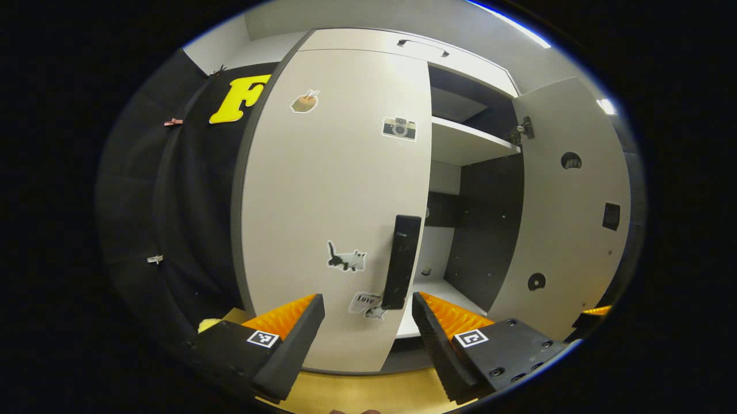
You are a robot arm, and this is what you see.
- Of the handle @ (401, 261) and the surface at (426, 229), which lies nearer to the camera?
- That would be the handle @ (401, 261).
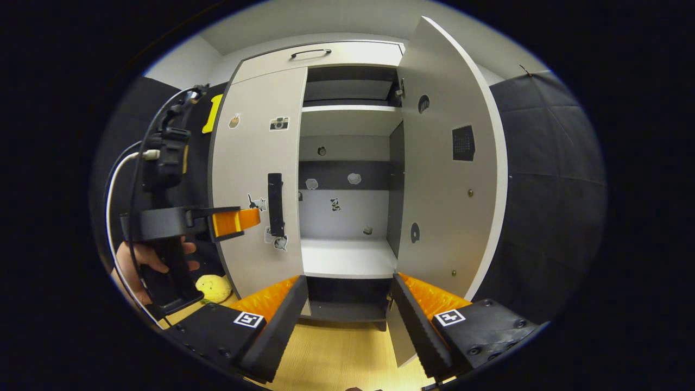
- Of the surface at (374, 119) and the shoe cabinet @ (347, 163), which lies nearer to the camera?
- That would be the surface at (374, 119).
